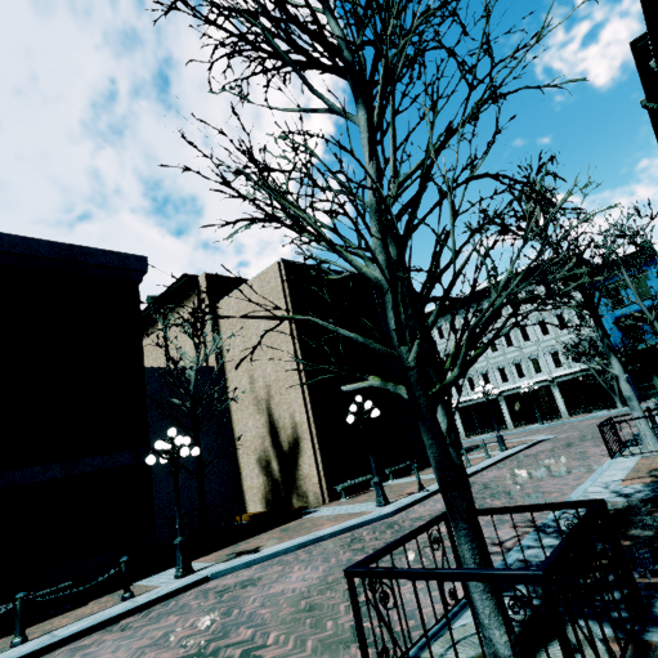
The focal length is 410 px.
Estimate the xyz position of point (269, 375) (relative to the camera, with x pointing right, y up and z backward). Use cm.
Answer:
(-295, -226, -2131)

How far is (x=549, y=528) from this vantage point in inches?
291

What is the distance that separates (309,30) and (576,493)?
10319 mm

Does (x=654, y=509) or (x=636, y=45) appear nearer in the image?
(x=654, y=509)

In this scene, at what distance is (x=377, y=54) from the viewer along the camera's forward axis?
13.2 ft

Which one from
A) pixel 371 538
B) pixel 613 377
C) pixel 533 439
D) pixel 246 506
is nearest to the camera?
pixel 371 538

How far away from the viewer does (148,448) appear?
13.9 meters

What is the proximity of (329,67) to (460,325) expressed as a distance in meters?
39.5

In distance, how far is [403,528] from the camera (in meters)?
10.9

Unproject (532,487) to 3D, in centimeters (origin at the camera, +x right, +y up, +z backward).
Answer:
(583, -447, -1181)

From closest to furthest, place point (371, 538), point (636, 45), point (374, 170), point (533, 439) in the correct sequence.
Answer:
point (374, 170) → point (371, 538) → point (636, 45) → point (533, 439)

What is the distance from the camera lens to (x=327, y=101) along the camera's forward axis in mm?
4733

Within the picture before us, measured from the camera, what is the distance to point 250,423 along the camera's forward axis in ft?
73.1

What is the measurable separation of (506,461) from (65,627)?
53.0 ft

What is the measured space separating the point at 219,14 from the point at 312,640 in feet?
26.7

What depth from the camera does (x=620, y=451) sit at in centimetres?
1183

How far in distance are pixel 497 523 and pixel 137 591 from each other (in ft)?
29.2

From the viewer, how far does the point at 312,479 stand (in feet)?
61.7

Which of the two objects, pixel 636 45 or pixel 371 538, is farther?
pixel 636 45

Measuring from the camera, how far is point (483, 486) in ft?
45.7

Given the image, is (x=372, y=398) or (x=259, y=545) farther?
(x=372, y=398)

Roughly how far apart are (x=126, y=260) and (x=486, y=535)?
14.2 m

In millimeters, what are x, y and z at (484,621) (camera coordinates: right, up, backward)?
(1431, -2645, -3879)
